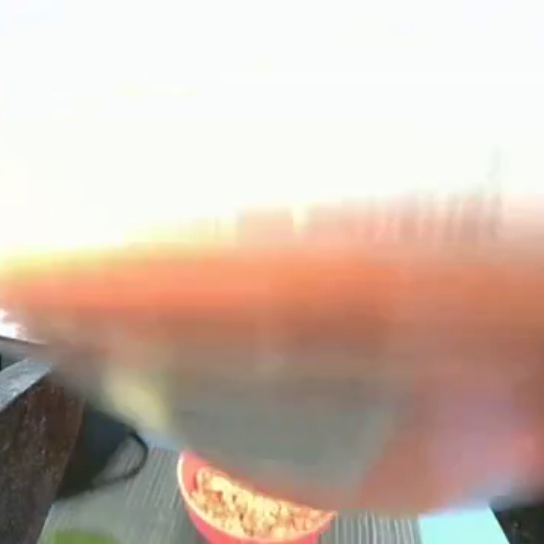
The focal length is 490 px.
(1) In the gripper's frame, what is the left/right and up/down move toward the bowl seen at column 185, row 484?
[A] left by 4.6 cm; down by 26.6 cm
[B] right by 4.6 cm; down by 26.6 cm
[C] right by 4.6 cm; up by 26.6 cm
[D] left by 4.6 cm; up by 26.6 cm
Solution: [A]
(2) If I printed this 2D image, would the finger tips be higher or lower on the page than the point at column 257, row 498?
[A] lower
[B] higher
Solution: [B]
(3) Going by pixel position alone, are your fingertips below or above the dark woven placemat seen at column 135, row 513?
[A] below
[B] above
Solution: [B]
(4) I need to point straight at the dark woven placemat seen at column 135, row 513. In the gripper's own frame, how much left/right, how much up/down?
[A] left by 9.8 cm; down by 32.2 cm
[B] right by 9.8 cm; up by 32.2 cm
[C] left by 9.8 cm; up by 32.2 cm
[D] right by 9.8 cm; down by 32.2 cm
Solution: [A]
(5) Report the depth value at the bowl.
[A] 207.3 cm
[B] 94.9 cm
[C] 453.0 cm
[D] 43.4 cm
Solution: [D]
